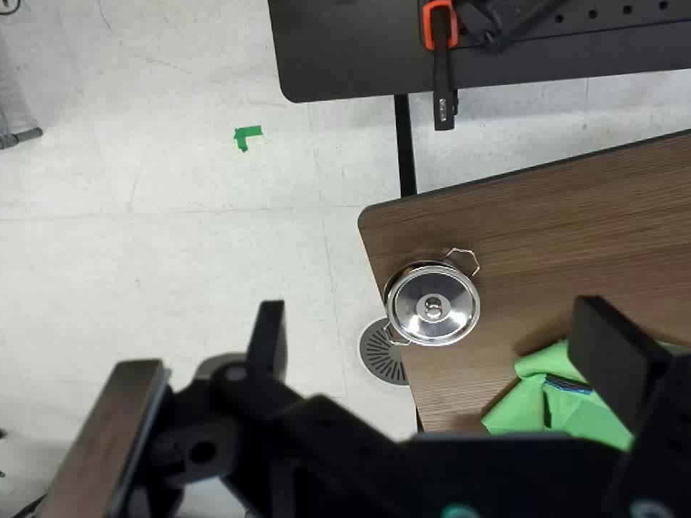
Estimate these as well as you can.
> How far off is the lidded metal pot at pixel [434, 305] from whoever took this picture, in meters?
0.585 meters from the camera.
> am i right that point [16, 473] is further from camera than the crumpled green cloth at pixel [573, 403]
Yes.
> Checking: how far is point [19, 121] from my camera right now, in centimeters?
151.3 centimeters or so.
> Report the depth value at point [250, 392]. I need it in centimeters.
Somewhere near 10.7 centimeters.
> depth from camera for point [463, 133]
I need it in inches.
Its depth is about 49.0 inches.
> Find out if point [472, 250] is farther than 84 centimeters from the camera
No.
